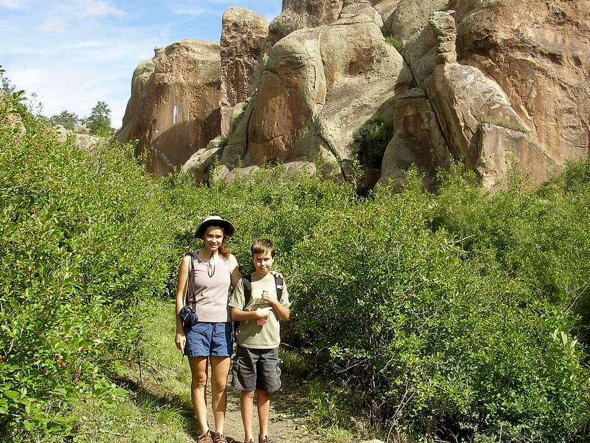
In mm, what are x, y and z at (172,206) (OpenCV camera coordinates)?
(-2665, -318, 13855)

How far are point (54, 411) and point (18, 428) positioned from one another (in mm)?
238

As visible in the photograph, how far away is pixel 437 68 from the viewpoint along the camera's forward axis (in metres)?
19.1

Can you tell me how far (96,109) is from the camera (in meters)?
73.8

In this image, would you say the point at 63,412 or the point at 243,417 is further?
the point at 243,417

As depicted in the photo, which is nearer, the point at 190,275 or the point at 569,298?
the point at 190,275

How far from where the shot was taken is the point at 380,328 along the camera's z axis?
21.3 ft

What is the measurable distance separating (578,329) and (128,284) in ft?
20.5

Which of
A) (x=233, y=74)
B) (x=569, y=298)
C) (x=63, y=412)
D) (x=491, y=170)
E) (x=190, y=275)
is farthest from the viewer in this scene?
(x=233, y=74)

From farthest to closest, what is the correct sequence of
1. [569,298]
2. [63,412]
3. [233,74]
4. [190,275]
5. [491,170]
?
[233,74] → [491,170] → [569,298] → [190,275] → [63,412]

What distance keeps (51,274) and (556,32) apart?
19.1 meters

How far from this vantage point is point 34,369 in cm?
345

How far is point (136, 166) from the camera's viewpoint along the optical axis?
34.6 ft

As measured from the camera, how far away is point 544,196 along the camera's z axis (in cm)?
1513

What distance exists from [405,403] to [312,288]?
7.39 ft

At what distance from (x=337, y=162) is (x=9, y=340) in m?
17.9

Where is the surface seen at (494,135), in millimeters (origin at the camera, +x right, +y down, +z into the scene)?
(5454, -2346, 17216)

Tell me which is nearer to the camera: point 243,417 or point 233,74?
point 243,417

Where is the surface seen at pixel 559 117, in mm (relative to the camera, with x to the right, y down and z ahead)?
(7817, -3076, 18574)

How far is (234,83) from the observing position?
30.3 m

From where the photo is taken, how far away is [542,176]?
1746cm

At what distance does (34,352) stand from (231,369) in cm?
538

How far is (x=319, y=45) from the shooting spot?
24.1m
